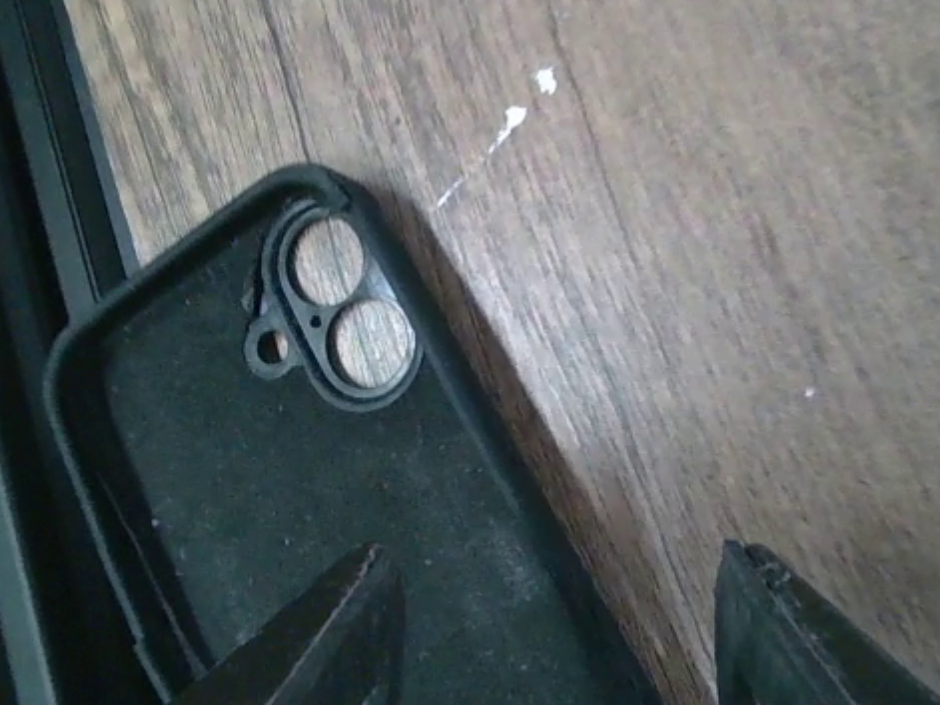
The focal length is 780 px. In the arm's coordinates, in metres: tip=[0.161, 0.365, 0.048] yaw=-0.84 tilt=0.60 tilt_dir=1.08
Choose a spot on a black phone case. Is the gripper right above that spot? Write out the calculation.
Black phone case: at (234, 470)
Going straight down, the gripper lands at: (607, 543)
Error right in the picture ≈ -0.069 m
Error up in the picture ≈ 0.010 m
Picture right, in the arm's axes = (cos(yaw), sin(yaw)) = (cos(-0.84), sin(-0.84)) = (0.667, -0.745)
Picture up, in the arm's axes = (-sin(yaw), cos(yaw)) = (0.745, 0.667)
Move = error right * picture right + error up * picture up = -0.069 * (0.667, -0.745) + 0.010 * (0.745, 0.667) = (-0.039, 0.058) m
New position = tip + move = (0.161, 0.365) + (-0.039, 0.058) = (0.122, 0.423) m
Distance to move = sqrt((-0.039)^2 + 0.058^2) = 0.070 m
Lined up (within 0.02 m)? 0.070 >= 0.02, so no
